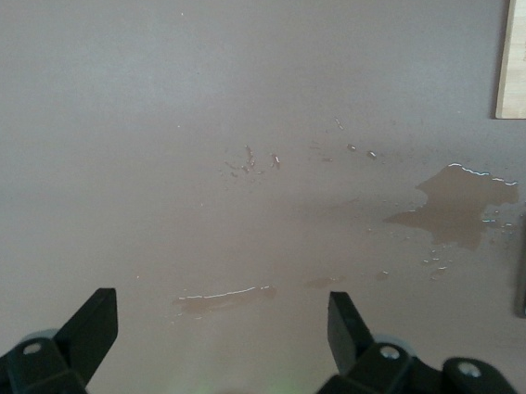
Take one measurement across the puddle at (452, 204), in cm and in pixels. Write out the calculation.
Actual span ≈ 13.3 cm
Opposite edges: (439, 243), (465, 168)
Apparent span = √((465 − 439)² + (243 − 168)²) = 79 px
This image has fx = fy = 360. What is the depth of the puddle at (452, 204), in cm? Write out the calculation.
Depth = focal length × actual span ÷ apparent span = 360 × 13.3 ÷ 79 = 60.6 cm
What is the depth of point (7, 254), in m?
0.659
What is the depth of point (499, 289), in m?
0.614
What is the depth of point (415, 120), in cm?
57.0
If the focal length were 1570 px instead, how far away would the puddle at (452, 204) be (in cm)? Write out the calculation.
Depth = focal length × actual span ÷ apparent span = 1570 × 13.3 ÷ 79 = 264.3 cm
